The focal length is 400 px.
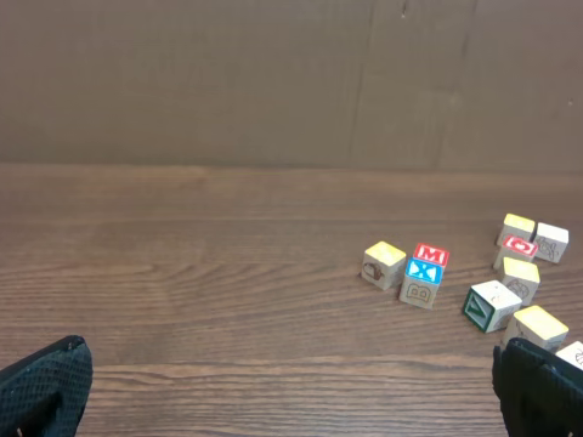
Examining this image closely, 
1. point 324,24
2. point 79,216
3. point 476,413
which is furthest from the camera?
point 324,24

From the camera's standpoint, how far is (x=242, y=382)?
10.97 inches

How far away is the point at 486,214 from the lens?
1.692 feet

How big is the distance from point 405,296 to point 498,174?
1.290ft

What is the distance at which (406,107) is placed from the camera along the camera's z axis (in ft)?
1.923

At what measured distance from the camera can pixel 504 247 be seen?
399mm

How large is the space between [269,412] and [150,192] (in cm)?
34.8

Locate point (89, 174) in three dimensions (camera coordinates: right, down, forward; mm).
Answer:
(-285, -62, 554)

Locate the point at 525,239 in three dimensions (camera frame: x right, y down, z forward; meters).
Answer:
(0.258, 0.024, 0.433)

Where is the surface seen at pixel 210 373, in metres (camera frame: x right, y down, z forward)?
(-0.058, 0.112, 0.284)

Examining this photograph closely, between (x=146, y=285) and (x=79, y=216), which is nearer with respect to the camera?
(x=146, y=285)

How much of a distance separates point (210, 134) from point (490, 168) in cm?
45.3

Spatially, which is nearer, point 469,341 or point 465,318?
point 469,341

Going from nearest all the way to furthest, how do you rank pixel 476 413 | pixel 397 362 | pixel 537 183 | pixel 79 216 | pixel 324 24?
pixel 476 413
pixel 397 362
pixel 79 216
pixel 324 24
pixel 537 183

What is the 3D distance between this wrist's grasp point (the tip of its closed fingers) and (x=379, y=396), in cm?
21.0

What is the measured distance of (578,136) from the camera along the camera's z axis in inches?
24.94

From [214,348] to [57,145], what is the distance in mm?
441

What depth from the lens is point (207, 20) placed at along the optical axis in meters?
0.506

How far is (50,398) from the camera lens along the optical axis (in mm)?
78

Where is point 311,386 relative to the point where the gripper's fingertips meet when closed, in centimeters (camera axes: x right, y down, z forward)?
(1.5, 8.5, 18.3)

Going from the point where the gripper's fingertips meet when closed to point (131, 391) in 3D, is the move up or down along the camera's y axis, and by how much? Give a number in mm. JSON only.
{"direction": "down", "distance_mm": 84}

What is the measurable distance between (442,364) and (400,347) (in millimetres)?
33

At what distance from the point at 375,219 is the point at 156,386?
0.317 meters

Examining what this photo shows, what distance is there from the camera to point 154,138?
0.578 meters

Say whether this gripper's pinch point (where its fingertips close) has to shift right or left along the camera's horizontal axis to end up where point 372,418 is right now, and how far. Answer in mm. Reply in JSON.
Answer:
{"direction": "right", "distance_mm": 55}

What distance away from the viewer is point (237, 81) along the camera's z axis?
1.799ft

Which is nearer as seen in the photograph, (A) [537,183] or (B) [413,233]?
(B) [413,233]
